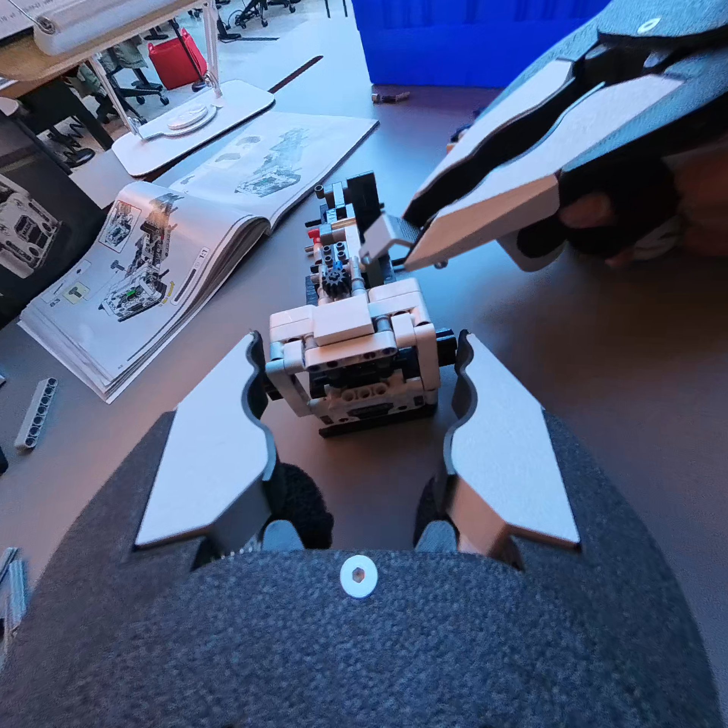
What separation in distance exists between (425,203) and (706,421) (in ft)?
0.551

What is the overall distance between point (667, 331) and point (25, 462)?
405 mm

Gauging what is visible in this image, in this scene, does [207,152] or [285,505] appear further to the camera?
[207,152]

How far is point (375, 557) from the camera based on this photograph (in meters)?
0.052

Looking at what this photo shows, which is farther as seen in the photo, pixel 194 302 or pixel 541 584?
pixel 194 302

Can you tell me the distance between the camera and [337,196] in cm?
18.9

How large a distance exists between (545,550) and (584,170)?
0.390 ft

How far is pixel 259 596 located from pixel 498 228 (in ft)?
0.458

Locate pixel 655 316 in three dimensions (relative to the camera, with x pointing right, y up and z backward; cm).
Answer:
(16.4, 2.7, -17.2)

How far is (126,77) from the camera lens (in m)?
3.182

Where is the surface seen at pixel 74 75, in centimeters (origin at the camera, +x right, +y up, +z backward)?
(-218.7, 217.9, -230.5)

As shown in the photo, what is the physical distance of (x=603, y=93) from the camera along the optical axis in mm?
110

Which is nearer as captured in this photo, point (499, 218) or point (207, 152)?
point (499, 218)

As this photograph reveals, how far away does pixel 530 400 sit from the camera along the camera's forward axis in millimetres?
93

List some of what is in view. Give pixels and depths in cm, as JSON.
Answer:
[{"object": "table", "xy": [571, 354], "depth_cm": 17.1}, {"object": "open manual", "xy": [157, 256], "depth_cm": 27.4}, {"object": "white cab", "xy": [351, 346], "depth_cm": 12.5}]

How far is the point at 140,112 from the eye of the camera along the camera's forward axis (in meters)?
2.857

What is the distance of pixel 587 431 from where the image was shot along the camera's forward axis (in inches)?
5.90

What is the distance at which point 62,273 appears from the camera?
0.309 meters
